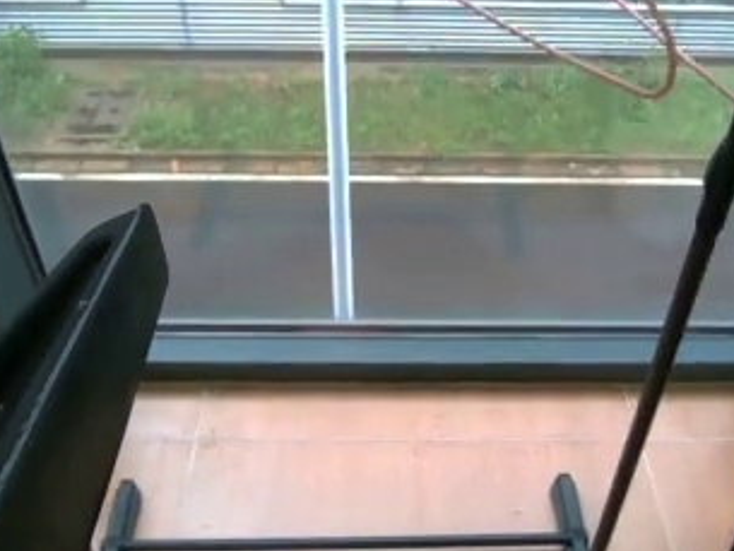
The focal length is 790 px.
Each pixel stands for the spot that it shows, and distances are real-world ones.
How much is the distance from point (309, 484) to point (39, 102)? 0.75 meters
If I drew a straight line from point (299, 227) to point (273, 68), how long would it be? 0.31 meters
How far is point (309, 484) from me, looking through this camera? 1.25 meters
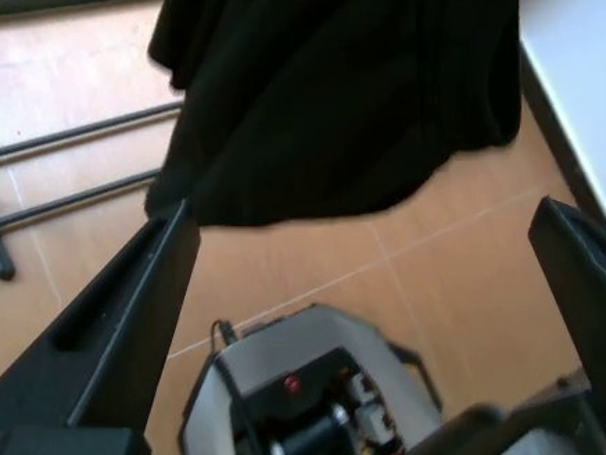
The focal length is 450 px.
How much is the distance from point (28, 29) to point (68, 251)? 0.58 meters
If I drew a straight line from point (31, 31) to point (18, 254), how long would it be? 0.58 meters
How far is point (31, 31) from me, looking through this camera? 1.19 meters
